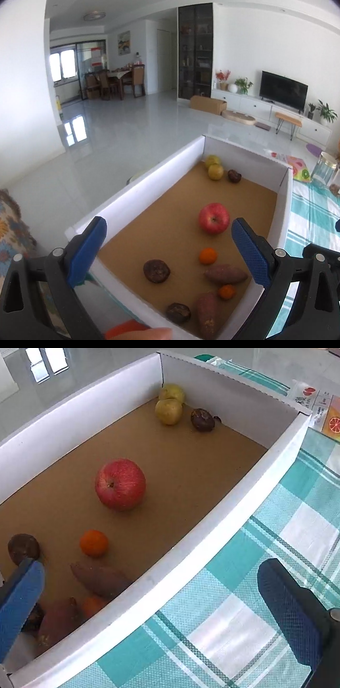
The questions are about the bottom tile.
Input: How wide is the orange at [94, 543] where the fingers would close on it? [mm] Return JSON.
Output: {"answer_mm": 37}
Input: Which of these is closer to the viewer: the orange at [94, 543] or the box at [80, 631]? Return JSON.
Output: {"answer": "box"}
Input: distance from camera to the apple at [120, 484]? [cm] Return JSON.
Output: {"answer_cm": 31.6}
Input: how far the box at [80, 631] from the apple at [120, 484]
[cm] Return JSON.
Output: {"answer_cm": 18.8}
